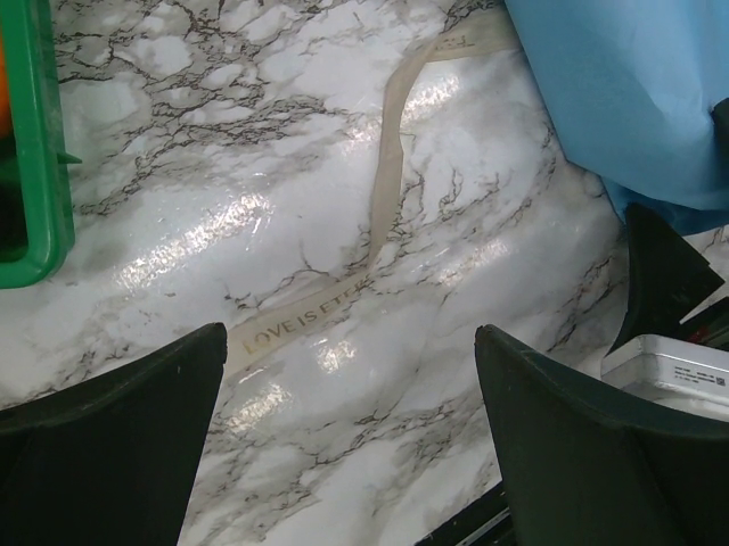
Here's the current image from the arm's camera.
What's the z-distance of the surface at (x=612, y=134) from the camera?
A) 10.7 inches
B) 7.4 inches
A) 10.7 inches
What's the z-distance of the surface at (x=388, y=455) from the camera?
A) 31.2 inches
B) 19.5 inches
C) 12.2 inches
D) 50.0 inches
C) 12.2 inches
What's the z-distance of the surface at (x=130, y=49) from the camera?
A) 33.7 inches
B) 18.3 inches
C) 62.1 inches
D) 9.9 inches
D) 9.9 inches
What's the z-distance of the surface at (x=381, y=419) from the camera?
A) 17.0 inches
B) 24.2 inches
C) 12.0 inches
C) 12.0 inches
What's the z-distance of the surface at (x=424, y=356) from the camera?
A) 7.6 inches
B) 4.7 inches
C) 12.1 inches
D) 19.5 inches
C) 12.1 inches
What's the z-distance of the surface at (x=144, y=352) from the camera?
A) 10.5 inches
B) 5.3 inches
A) 10.5 inches
